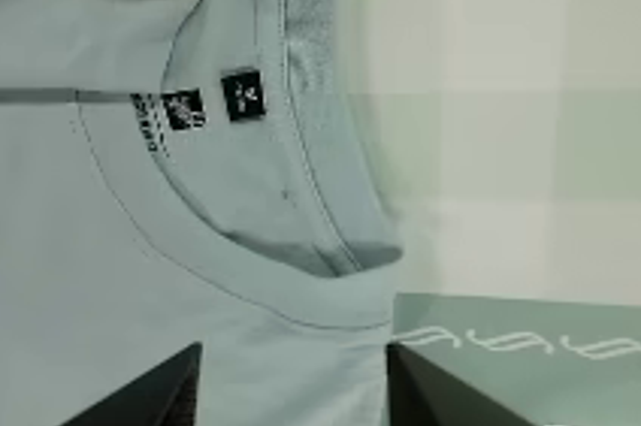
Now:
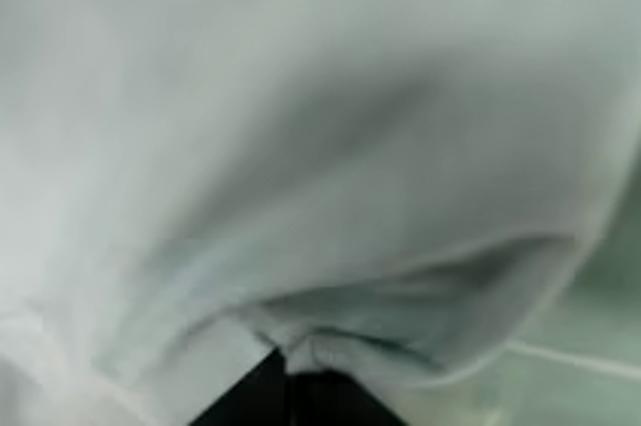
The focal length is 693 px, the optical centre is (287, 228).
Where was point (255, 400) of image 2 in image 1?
on the gripper
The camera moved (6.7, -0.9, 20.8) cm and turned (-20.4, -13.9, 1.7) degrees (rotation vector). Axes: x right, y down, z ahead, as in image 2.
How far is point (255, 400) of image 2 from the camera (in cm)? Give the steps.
In image 1: it moves with the camera, so can't triangulate
Estimated depth ≈ 15.2 cm
